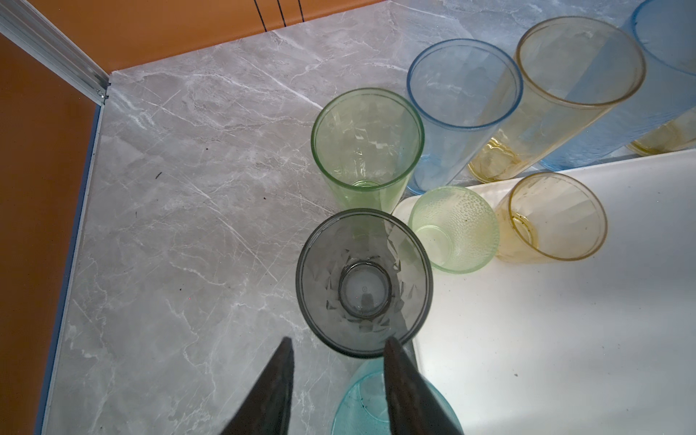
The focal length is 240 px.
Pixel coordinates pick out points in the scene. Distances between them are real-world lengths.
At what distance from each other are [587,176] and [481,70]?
203 millimetres

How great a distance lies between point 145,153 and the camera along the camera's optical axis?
37.8cm

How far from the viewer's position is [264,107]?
380 mm

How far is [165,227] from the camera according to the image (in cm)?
33.4

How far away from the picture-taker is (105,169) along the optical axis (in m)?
0.378

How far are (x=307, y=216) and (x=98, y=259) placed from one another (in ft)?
0.953

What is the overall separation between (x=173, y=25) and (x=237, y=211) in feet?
1.165

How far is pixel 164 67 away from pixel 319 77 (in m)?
0.289

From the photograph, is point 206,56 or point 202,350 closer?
point 202,350

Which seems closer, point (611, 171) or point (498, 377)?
point (498, 377)

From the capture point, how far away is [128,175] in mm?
369

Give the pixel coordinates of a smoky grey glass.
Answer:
(363, 282)

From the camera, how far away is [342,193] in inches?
7.01

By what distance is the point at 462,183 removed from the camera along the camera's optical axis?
305 mm

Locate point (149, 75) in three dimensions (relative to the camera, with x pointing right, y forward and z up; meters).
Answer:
(-0.336, 0.433, 0.228)

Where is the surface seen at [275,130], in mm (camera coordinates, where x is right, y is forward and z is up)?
(-95, 364, 116)

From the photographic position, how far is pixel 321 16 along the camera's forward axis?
455 mm

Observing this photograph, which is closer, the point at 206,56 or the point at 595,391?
the point at 595,391
